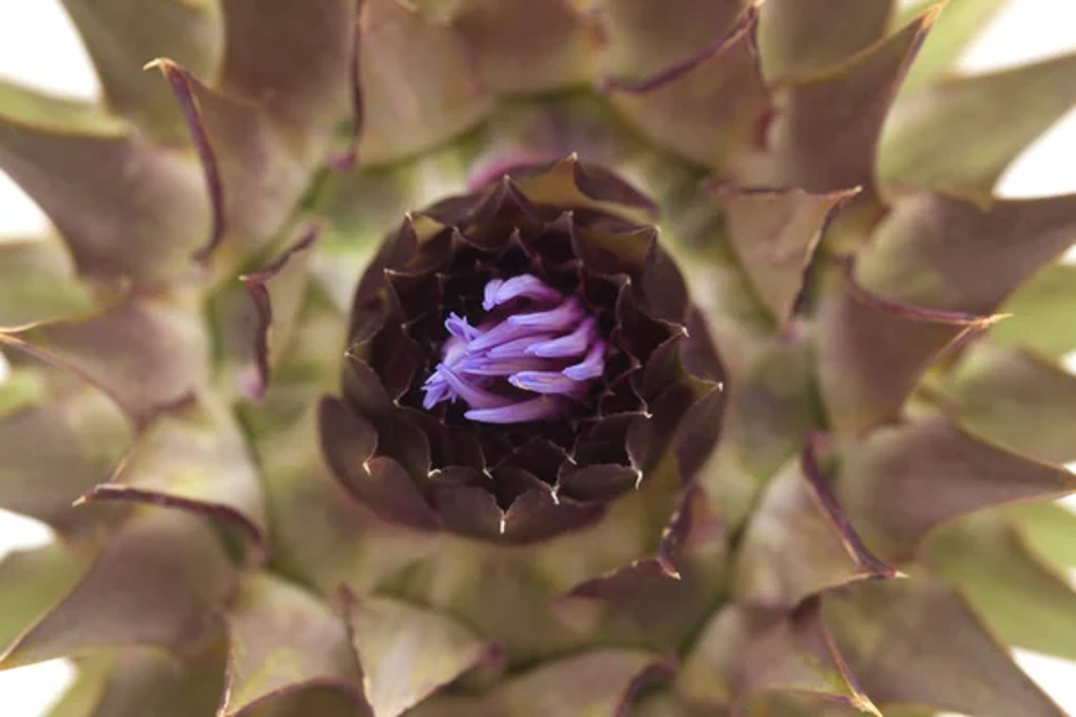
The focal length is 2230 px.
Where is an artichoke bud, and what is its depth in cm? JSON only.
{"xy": [519, 359], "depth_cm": 21.2}
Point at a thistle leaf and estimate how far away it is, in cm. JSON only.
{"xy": [239, 162], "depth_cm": 23.7}
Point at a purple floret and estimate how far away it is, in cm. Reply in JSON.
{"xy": [519, 355], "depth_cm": 21.2}
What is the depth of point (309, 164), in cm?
24.7
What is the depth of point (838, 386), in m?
0.239
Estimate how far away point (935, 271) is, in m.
0.241
